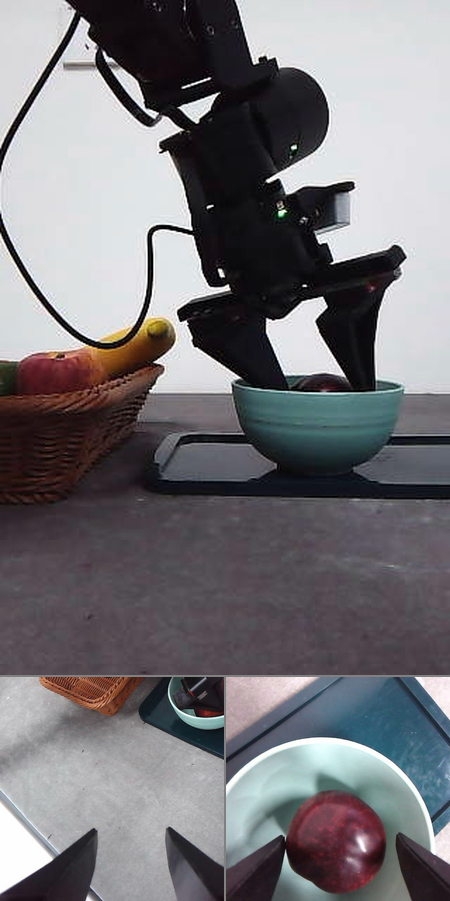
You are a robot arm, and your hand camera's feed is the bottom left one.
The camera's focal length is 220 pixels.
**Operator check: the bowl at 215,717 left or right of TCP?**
right

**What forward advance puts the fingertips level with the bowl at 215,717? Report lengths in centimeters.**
18.8

